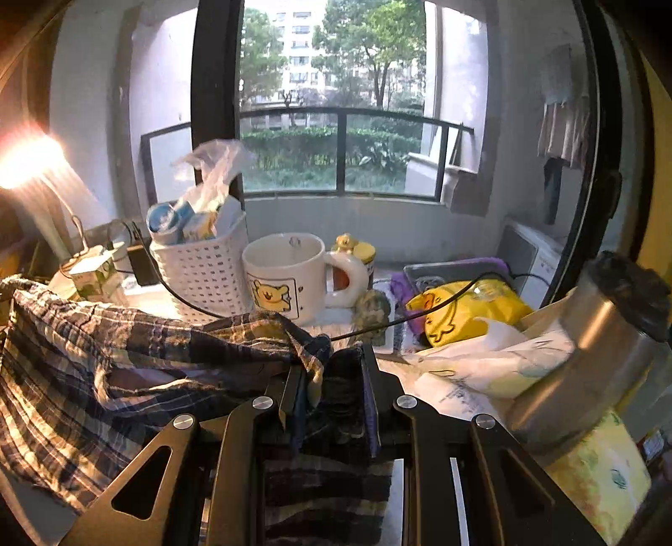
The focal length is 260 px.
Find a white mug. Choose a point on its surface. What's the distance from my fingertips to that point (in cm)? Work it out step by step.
Where the fingertips would meet: at (335, 358), depth ~ 12.9 cm
White mug: at (278, 283), depth ~ 26.5 cm
Ahead = object depth - fingertip depth = 26.5 - 12.9 = 13.6 cm
Right of the fingertips ~ -5.8 cm
Down from the fingertips ~ -4.1 cm
Straight-line distance = sqrt(ahead**2 + right**2 + down**2) = sqrt(13.6**2 + (-5.8)**2 + (-4.1)**2) = 15.3 cm
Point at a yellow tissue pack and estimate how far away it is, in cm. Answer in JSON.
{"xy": [491, 298], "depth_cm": 21.0}
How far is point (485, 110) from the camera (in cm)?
128.0
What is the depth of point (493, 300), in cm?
20.8
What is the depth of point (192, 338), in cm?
10.1
